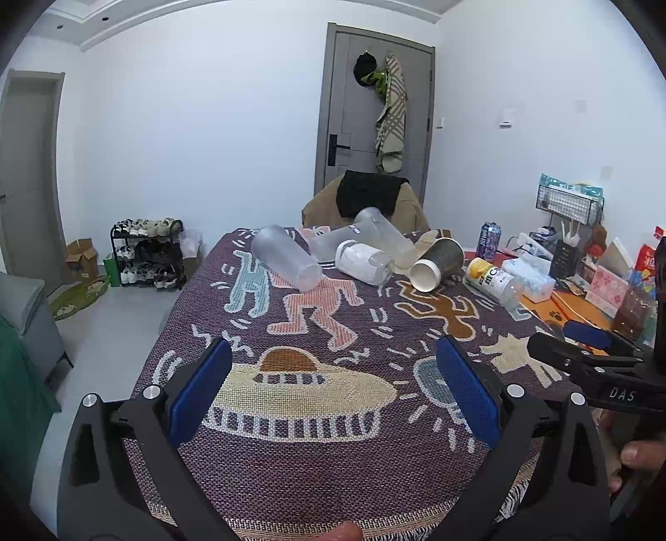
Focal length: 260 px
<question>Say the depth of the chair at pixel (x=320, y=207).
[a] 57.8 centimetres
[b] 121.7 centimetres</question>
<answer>[b]</answer>
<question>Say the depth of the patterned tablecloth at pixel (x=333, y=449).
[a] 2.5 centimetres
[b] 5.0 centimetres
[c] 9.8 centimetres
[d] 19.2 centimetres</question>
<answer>[d]</answer>
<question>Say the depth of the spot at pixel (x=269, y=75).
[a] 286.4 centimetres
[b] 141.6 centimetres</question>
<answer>[b]</answer>
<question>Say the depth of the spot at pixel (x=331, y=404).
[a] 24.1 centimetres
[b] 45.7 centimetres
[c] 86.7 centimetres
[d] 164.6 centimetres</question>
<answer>[a]</answer>
